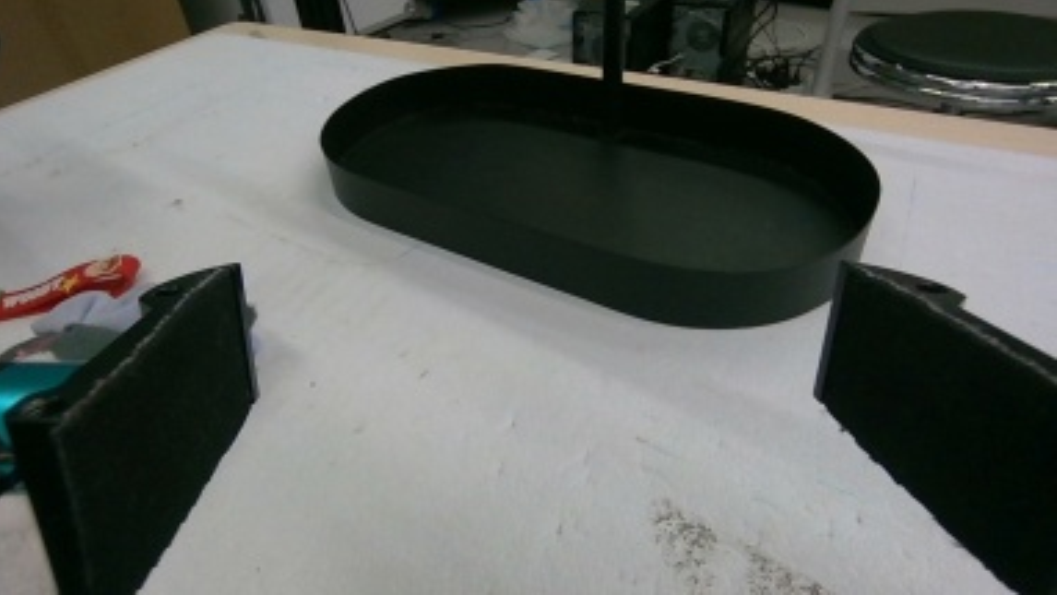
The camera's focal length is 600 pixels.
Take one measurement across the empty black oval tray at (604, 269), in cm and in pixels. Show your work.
Actual size ≈ 28.4 cm
Edge pixels: (323, 136), (860, 244)
Size in the image = √((860 − 323)² + (244 − 136)²) = 548 px
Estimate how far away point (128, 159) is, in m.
0.43
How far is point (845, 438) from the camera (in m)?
0.19
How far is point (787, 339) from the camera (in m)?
0.23
